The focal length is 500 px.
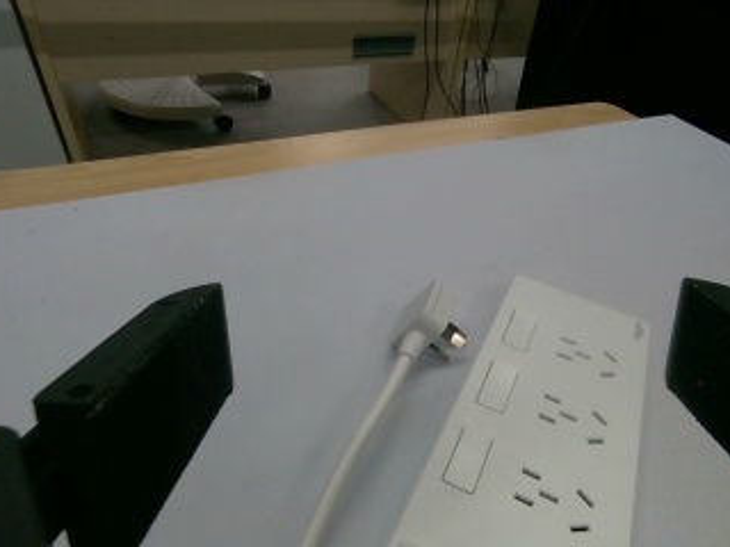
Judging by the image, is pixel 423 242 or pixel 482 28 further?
pixel 482 28

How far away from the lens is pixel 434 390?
0.871 ft

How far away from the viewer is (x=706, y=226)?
0.415 m

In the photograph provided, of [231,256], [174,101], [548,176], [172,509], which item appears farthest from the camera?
[174,101]

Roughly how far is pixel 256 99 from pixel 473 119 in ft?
5.197

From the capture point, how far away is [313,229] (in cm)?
36.7

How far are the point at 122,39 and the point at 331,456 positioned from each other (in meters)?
1.293

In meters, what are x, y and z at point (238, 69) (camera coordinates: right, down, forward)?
(-0.338, -0.550, 1.354)

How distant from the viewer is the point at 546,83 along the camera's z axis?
143.3cm

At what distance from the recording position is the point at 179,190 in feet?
1.281

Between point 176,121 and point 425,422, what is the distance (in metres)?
1.774

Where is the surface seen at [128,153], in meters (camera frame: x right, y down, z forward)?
(-0.727, -0.371, 1.576)

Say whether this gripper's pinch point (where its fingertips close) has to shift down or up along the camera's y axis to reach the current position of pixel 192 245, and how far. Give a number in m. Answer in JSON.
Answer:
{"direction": "up", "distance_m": 0.027}

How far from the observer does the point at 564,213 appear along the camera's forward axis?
41.3 centimetres

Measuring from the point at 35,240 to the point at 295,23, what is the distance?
119.0cm

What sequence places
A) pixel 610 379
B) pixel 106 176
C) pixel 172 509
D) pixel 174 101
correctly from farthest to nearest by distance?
1. pixel 174 101
2. pixel 106 176
3. pixel 610 379
4. pixel 172 509

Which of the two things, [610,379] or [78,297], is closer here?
[610,379]

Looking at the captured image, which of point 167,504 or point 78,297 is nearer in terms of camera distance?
point 167,504

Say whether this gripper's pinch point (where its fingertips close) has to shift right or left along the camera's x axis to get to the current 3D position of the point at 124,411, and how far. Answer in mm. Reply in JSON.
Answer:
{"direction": "left", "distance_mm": 49}

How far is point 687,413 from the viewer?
26.3cm

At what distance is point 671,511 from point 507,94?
181.4 centimetres

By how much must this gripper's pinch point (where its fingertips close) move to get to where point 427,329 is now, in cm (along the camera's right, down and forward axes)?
(1.6, 2.2, 14.8)

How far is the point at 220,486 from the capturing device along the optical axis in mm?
220

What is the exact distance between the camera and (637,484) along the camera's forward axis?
0.230m

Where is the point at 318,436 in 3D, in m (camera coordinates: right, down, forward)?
(-0.022, 0.079, 0.241)

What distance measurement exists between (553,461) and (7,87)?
1376 millimetres

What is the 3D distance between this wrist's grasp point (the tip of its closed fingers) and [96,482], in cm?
7.3
